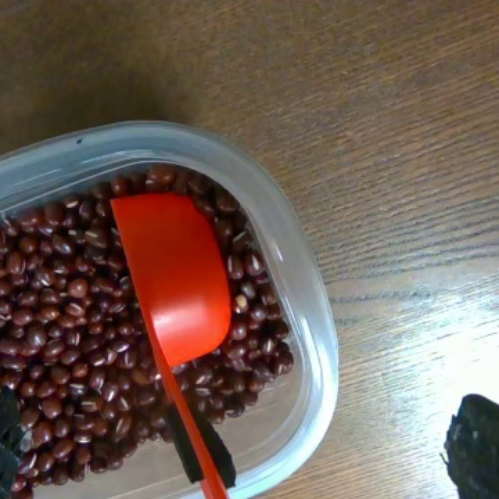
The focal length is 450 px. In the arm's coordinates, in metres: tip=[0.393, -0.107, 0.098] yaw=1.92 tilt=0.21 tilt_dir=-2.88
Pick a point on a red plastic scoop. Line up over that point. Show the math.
Red plastic scoop: at (169, 244)
Going straight down, the gripper lands at: (238, 316)
Error right in the picture ≈ -0.021 m
Error up in the picture ≈ 0.026 m
Picture right, in the arm's axes = (cos(yaw), sin(yaw)) = (cos(1.92), sin(1.92)) = (-0.342, 0.940)
Picture up, in the arm's axes = (-sin(yaw), cos(yaw)) = (-0.940, -0.342)
Move = error right × picture right + error up × picture up = -0.021 × (-0.342, 0.940) + 0.026 × (-0.940, -0.342) = (-0.017, -0.029) m
New position = tip + move = (0.393, -0.107) + (-0.017, -0.029) = (0.376, -0.136) m
Length of the move = √((-0.017)² + (-0.029)²) = 0.034 m
Lined up before the move (within 0.02 m)? 0.034 ≥ 0.02, so no
